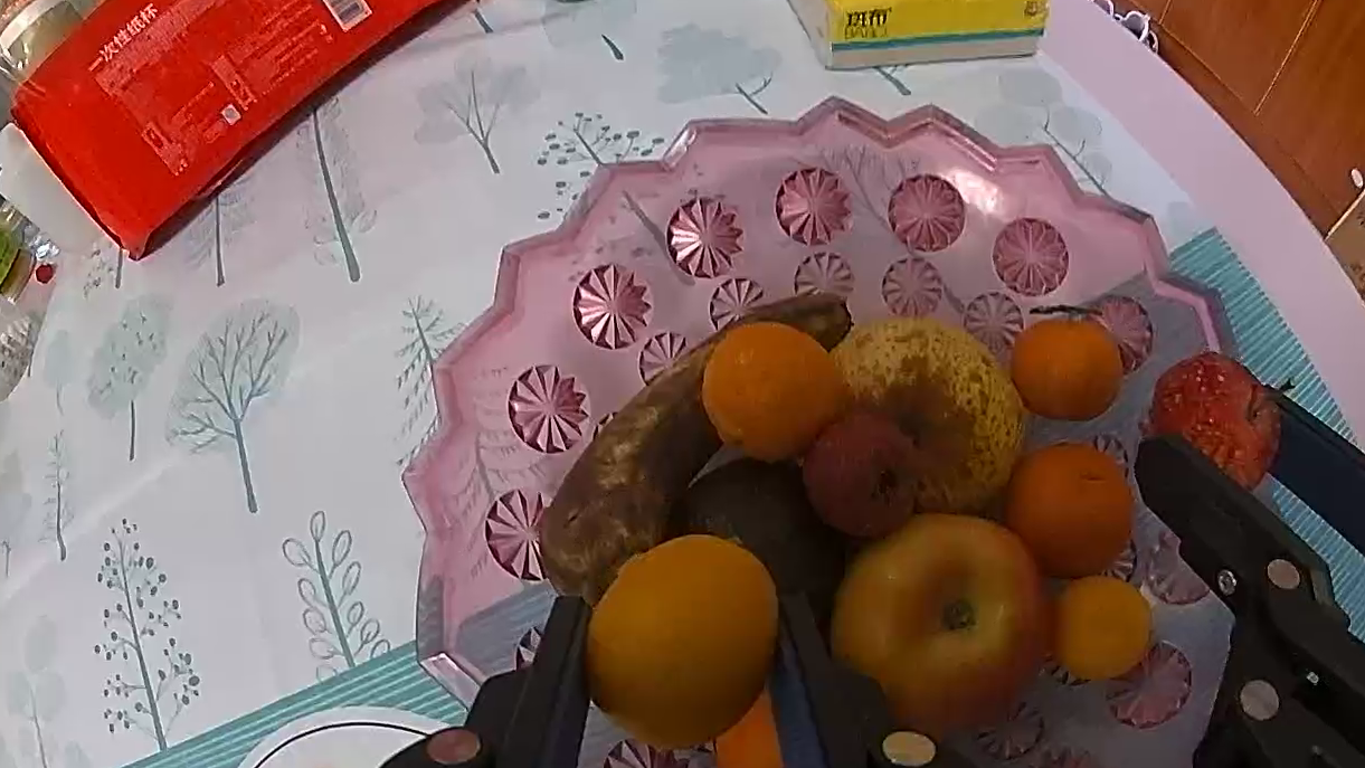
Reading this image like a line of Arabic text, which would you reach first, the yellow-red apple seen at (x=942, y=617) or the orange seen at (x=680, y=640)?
the yellow-red apple
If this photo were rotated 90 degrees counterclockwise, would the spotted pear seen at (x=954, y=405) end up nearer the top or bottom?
top
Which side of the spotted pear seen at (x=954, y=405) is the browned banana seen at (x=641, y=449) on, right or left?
left
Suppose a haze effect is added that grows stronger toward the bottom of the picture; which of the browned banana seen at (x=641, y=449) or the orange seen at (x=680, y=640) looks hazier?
the orange
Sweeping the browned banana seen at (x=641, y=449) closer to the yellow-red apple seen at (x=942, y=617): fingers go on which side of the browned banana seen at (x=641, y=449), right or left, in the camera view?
left
